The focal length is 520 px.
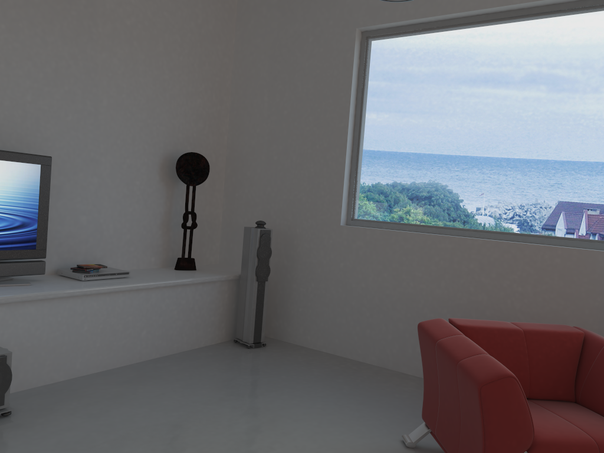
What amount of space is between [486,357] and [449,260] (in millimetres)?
1788

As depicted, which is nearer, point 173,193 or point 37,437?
point 37,437

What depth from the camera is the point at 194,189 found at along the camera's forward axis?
5.02m

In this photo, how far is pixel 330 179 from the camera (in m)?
4.90

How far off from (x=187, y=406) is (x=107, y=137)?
93.9 inches

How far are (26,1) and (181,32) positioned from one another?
4.86ft

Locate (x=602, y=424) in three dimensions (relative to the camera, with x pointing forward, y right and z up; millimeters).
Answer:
(2562, 1472, -972)

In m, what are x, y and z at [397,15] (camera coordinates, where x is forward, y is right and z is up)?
(4.53, 0.83, 1.83)

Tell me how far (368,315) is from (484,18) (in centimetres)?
266

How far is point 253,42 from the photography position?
5461 mm

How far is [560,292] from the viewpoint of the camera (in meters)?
3.77

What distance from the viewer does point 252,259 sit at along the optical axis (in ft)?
15.9

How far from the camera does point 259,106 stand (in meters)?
5.40

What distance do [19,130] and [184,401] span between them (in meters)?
2.32

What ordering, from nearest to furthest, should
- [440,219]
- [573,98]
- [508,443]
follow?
[508,443]
[573,98]
[440,219]

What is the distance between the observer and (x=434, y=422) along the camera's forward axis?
9.57 ft

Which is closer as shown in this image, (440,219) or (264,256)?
(440,219)

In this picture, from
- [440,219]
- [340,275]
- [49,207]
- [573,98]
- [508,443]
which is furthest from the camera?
[340,275]

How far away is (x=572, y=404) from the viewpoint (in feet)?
9.57

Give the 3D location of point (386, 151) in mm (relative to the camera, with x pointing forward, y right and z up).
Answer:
(4715, 763, 678)

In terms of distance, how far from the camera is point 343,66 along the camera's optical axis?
483cm

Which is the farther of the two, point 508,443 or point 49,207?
point 49,207

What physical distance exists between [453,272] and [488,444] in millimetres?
2042
